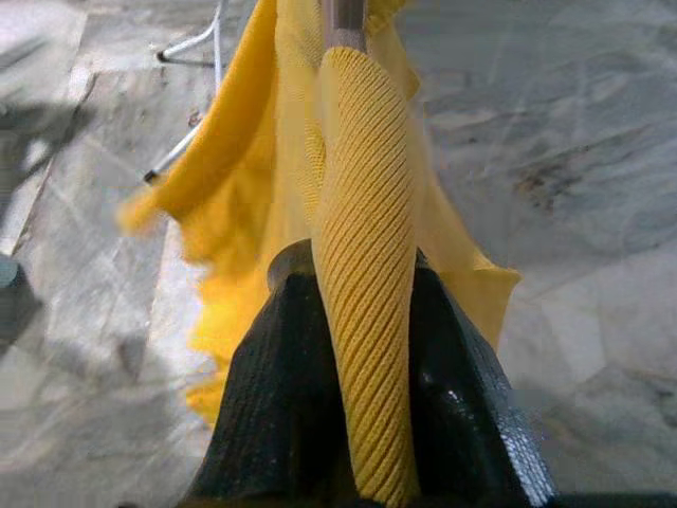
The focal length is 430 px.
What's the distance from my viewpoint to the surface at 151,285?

85.6 cm

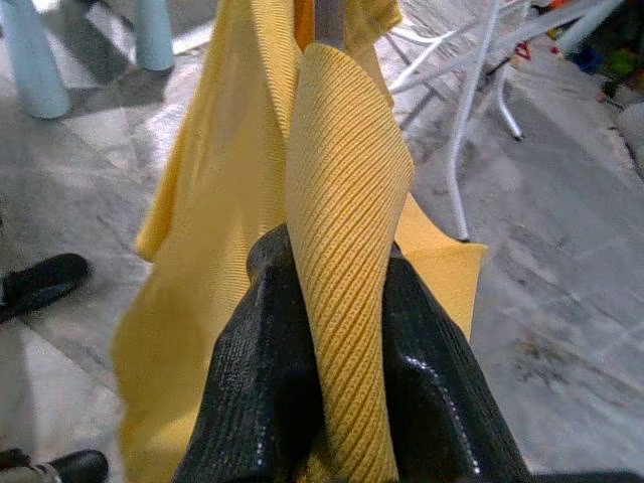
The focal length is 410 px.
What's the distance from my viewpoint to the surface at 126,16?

99.4 cm

